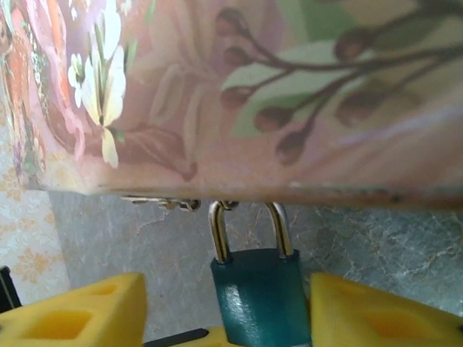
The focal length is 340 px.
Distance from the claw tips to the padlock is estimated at 0.3 inches.
